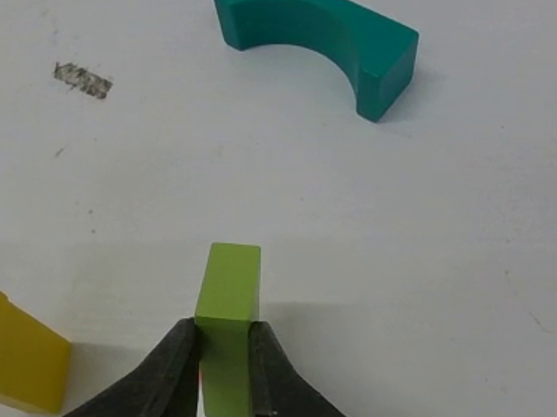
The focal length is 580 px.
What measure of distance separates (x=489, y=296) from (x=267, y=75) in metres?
0.119

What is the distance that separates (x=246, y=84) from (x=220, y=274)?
11.4 cm

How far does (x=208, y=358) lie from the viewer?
14.3 cm

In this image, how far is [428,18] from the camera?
24.1 cm

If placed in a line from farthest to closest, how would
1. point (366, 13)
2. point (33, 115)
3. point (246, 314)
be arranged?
point (33, 115) → point (366, 13) → point (246, 314)

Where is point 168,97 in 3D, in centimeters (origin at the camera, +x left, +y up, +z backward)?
(4.5, 4.4, -23.6)

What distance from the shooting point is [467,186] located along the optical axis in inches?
8.02

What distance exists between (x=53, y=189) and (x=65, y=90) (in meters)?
0.048

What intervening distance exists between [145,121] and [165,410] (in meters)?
0.162

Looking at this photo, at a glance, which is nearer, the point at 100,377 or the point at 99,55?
the point at 100,377

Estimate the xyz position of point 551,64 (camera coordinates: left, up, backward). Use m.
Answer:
(-0.101, 0.053, -0.224)

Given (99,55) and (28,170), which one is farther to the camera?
(99,55)

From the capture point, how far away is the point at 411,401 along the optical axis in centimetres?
17.1

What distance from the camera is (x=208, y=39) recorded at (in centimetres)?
24.8

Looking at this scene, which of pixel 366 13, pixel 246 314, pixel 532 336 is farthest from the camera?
pixel 366 13

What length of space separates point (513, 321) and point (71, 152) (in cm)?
17.2

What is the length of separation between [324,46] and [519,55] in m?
0.073

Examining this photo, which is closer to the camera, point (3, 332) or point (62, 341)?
point (3, 332)

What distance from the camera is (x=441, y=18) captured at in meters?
0.240

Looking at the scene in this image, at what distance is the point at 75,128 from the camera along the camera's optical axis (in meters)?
0.233

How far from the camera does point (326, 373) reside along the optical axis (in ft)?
0.582

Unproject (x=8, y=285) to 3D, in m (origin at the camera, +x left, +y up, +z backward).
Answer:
(0.098, -0.028, -0.203)

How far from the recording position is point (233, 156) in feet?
0.719
